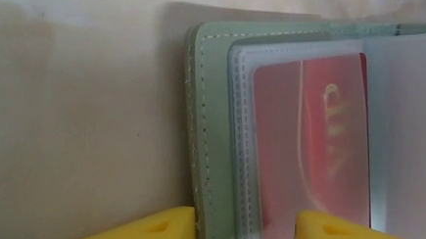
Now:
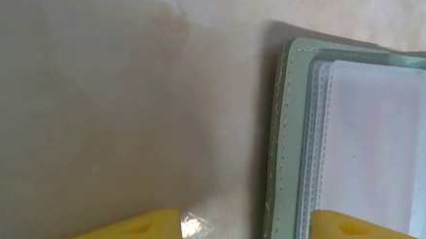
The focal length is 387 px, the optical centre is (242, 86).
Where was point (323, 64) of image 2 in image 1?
[244, 49]
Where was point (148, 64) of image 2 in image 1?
out of view
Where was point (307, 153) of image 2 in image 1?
[234, 155]
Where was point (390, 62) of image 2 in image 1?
[331, 36]
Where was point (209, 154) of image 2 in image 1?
[109, 176]
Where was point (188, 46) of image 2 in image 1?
[56, 53]
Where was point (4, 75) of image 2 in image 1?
out of view
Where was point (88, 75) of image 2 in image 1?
out of view
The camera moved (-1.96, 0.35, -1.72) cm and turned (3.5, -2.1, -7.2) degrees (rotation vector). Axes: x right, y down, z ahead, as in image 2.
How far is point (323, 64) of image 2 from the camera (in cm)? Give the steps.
Same point in image 1: (244, 49)
Lens distortion: small
With the camera's turn undone = (244, 49) rotated by (-3.5, 2.1, 7.2) degrees = (261, 74)
Shift in x = 261 - 323 = -62 px
Pixels from centre = 261 - 242 = 19 px
Depth = (focal length * move right - pixels from centre * move ahead) / shift = (387 * (-1.96) - 19 * (-1.72)) / (-62) = (-758.52 - (-32.68)) / (-62) = -725.84 / (-62) = 11.7 cm
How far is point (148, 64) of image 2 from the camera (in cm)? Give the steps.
Same point in image 1: out of view, so can't triangulate
Estimated depth ~ 8.7 cm
